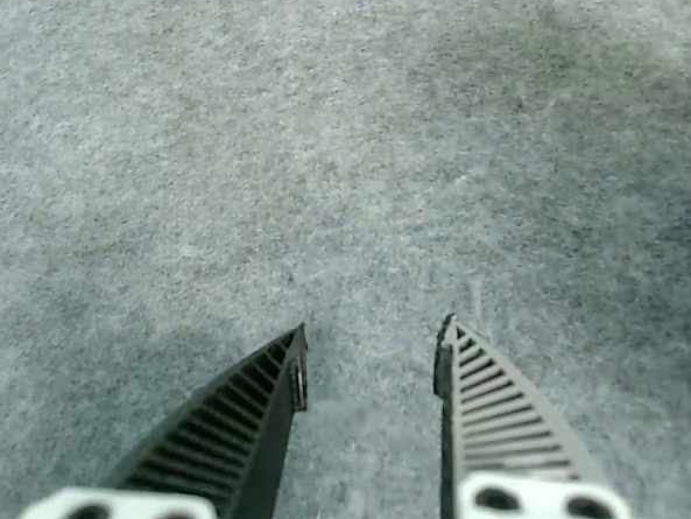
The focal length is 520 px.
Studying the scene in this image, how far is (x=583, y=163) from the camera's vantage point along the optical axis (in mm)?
203

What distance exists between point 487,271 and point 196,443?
0.411ft

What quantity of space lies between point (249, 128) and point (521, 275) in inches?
5.17

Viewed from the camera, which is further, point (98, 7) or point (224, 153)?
point (98, 7)

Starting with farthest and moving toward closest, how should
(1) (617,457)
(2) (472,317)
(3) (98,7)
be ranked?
(3) (98,7) > (2) (472,317) > (1) (617,457)

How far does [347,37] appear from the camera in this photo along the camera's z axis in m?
0.255

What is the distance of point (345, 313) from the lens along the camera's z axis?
185 mm

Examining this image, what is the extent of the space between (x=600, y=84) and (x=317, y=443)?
0.180m

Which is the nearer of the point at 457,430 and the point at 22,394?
the point at 457,430

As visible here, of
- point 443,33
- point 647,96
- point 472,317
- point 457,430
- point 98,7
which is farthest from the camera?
point 98,7

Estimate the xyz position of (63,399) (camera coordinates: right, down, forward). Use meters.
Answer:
(-0.099, 0.049, 0.184)

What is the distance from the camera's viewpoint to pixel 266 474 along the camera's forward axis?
0.321ft

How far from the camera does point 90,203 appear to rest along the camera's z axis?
0.225 metres

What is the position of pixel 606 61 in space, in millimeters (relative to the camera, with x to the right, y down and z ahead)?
(110, -83, 225)

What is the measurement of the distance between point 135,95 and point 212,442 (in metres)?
0.213

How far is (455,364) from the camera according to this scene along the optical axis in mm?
107

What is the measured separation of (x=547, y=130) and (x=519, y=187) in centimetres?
3.0

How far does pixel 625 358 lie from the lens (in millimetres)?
167

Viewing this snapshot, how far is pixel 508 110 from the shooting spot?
22.0cm

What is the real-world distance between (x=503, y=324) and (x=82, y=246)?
0.550 feet

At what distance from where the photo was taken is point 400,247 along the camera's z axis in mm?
195

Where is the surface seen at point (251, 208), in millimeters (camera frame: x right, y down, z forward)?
(-38, -21, 213)

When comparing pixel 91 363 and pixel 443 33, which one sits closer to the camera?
pixel 91 363
